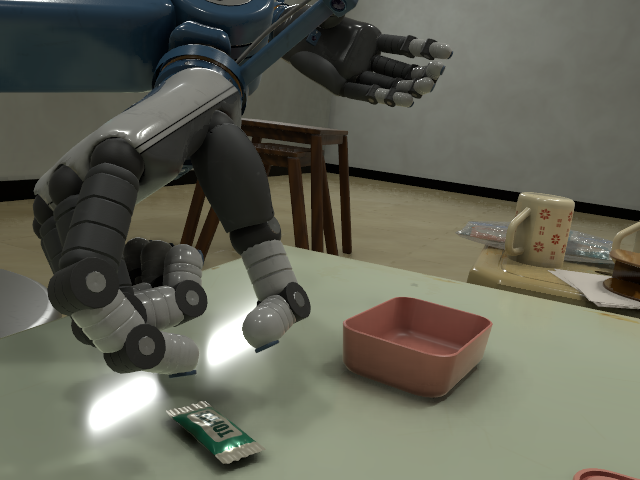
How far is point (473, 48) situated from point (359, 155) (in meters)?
1.628

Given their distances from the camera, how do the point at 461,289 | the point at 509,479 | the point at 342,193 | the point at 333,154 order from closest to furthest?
the point at 509,479 → the point at 461,289 → the point at 342,193 → the point at 333,154

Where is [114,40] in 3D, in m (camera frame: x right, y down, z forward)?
(-0.139, -0.135, 0.415)

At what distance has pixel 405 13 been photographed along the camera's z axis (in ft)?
21.136

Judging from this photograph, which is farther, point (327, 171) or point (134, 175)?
point (327, 171)

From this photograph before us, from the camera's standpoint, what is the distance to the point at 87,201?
0.272m

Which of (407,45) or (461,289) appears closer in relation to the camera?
(461,289)

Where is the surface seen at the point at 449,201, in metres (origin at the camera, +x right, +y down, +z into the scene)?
(1.183, -0.352, 5.581)

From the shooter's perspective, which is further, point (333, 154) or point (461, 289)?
point (333, 154)

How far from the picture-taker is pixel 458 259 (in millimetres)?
3035

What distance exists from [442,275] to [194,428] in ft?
7.910

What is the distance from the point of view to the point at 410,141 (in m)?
6.608

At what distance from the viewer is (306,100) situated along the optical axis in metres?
6.260

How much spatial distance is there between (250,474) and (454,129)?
6.417 m

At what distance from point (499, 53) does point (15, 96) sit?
4.702 metres

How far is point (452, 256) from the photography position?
3.091m

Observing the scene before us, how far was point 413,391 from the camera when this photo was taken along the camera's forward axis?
403 mm

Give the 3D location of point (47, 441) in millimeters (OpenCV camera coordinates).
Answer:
(-135, 100, 303)

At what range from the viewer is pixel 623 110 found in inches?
228.59

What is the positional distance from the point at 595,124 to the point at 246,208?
627.7 centimetres

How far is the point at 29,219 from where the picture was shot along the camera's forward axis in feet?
8.991

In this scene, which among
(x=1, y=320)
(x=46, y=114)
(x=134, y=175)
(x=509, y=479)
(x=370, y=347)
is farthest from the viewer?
(x=46, y=114)

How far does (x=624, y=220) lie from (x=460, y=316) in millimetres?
6014
